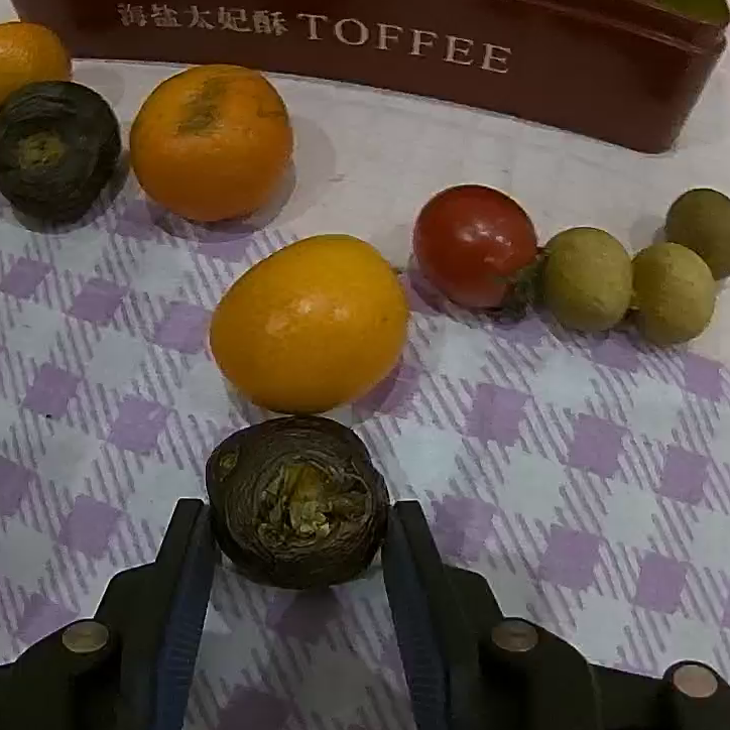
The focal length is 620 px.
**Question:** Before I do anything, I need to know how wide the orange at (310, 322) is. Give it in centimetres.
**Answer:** My estimate is 3.9 centimetres.

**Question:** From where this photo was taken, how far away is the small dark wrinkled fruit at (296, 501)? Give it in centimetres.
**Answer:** 11.0 centimetres.

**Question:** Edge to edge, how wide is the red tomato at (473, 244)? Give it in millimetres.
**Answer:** 27 millimetres

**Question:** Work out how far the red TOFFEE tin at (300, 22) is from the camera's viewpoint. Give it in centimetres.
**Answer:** Roughly 15.9 centimetres from the viewpoint.

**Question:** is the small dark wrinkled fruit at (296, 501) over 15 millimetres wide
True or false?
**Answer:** True

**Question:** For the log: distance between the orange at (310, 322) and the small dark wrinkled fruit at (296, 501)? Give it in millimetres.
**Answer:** It comes to 33 millimetres.

